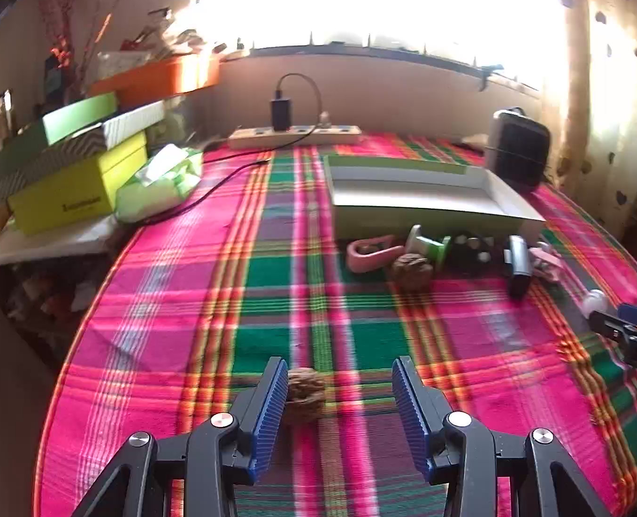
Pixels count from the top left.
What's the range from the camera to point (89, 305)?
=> About 203 mm
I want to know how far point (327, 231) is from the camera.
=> About 281 mm
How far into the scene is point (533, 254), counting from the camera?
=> About 222 mm
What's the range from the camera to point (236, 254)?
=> About 254 mm
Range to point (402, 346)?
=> About 173 mm
